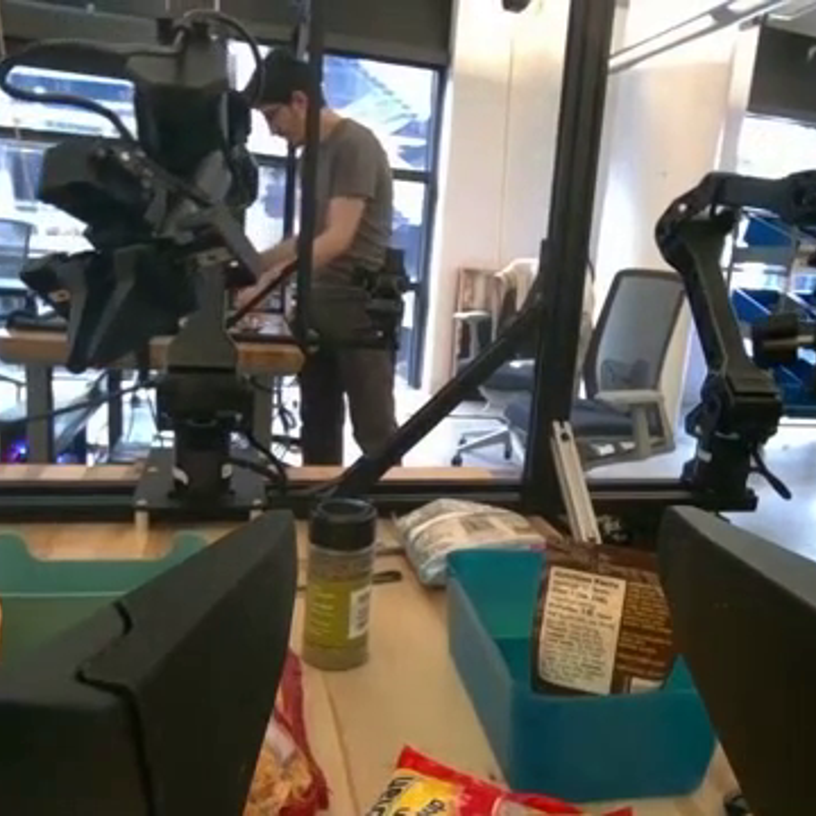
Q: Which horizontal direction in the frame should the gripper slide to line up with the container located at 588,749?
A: Right
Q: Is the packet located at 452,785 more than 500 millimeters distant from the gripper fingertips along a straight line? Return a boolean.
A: False
